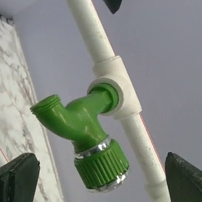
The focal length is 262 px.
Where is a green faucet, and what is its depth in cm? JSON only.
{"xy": [85, 129], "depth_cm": 18.6}
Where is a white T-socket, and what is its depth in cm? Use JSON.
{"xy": [128, 99], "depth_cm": 26.6}
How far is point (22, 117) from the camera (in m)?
0.736
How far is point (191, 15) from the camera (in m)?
0.661
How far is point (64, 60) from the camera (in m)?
0.806
